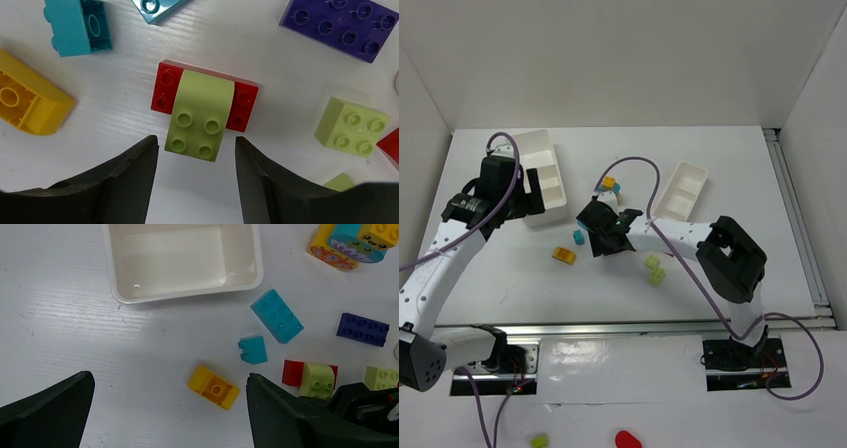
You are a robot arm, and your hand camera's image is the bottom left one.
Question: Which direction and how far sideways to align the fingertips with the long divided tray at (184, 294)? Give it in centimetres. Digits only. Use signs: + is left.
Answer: -1.2

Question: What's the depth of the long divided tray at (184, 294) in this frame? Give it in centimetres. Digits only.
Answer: 26.0

